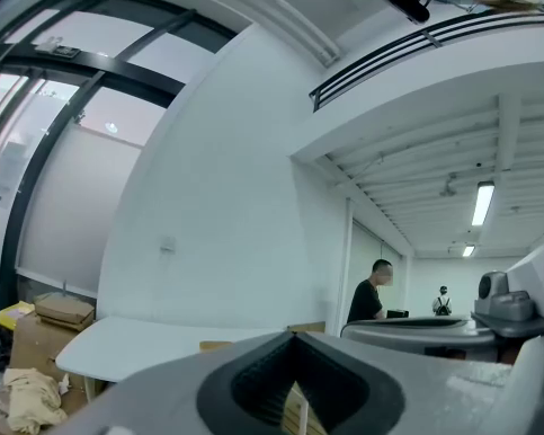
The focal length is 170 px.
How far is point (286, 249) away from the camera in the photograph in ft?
4.88

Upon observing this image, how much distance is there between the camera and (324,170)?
1.86 meters

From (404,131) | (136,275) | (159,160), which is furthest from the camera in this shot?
(404,131)

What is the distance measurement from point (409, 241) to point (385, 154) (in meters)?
3.27

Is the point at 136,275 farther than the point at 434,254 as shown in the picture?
No

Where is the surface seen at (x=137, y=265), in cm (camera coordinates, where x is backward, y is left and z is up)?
(-85.2, 79.9, -24.8)

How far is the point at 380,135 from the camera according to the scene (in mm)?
1466

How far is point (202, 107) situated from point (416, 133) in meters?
1.89

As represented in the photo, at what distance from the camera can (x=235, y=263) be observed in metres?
1.20

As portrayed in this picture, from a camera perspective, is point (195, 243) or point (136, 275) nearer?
point (136, 275)

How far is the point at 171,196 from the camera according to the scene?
3.440ft

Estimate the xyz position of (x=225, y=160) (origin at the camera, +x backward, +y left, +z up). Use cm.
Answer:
(-131.3, 35.8, 44.5)

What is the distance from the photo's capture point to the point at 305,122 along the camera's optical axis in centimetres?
169.1

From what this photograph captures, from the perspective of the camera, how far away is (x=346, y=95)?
51.17 inches

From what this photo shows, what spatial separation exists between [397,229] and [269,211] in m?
3.20

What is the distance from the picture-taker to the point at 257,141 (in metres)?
1.52

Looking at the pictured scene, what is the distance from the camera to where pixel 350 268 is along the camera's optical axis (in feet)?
7.56

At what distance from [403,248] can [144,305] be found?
4.98m

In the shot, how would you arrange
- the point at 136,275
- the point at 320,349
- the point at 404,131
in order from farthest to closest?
1. the point at 404,131
2. the point at 136,275
3. the point at 320,349

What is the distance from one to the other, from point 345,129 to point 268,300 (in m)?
1.55

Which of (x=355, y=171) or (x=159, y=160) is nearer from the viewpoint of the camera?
(x=159, y=160)

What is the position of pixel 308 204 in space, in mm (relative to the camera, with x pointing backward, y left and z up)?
(-1762, -374, 141)

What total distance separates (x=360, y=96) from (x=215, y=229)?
60.25 inches
